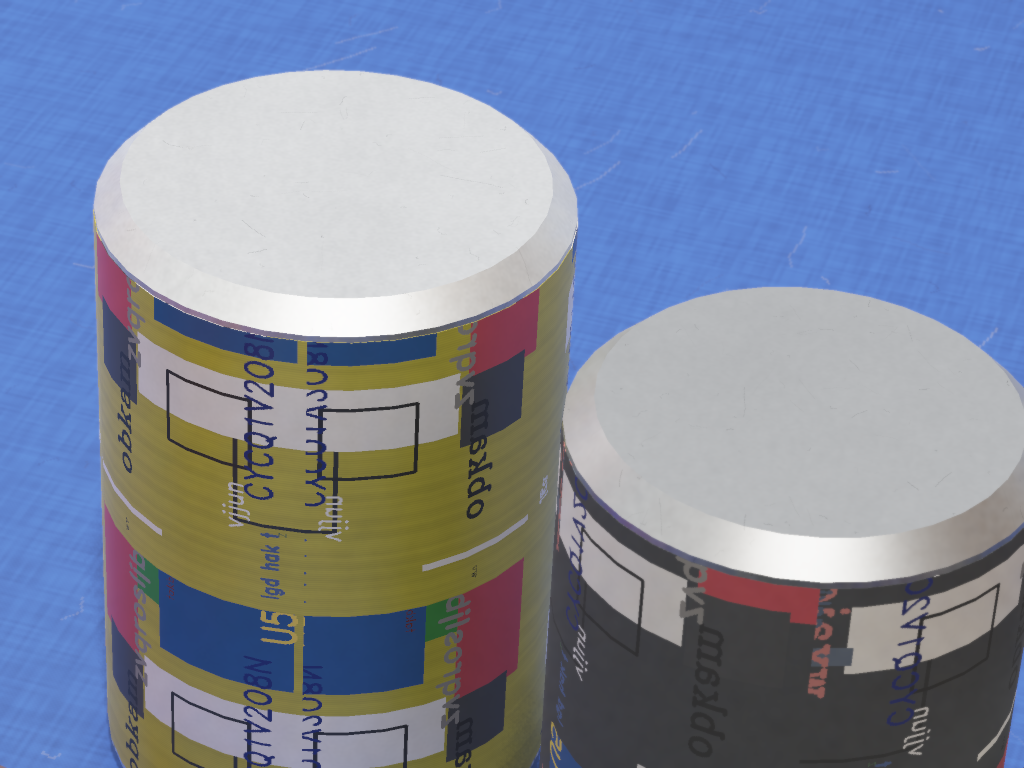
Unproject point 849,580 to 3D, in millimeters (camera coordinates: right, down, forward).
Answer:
(43, 25, 443)

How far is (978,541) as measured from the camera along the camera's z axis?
0.45 m

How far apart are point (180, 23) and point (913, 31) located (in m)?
0.17

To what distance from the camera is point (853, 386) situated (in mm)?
471

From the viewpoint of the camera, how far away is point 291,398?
1.675ft

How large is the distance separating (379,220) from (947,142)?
269 millimetres

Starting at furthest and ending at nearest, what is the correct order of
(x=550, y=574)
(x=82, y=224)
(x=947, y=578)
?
(x=82, y=224) → (x=550, y=574) → (x=947, y=578)

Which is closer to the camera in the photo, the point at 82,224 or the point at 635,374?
the point at 635,374

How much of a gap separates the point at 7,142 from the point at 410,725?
24.1cm

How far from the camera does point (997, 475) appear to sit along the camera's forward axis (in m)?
0.46

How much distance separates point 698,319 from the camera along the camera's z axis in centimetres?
48.3

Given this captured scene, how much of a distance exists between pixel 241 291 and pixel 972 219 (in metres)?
0.27

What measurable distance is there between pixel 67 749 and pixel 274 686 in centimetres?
6.1

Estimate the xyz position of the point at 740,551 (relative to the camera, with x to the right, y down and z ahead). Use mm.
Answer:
(29, 21, 444)

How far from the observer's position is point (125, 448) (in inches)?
21.12

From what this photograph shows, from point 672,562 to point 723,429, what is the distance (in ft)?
0.07

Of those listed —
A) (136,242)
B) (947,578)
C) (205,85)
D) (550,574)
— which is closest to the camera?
(947,578)

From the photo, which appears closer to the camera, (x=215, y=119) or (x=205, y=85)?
(x=215, y=119)

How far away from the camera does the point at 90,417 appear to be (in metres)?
0.67

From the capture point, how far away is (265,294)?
1.659 feet

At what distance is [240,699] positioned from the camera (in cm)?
54.6

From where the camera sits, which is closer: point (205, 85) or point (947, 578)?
point (947, 578)

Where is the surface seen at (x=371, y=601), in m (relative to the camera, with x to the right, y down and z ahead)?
(-0.021, 0.033, 0.533)
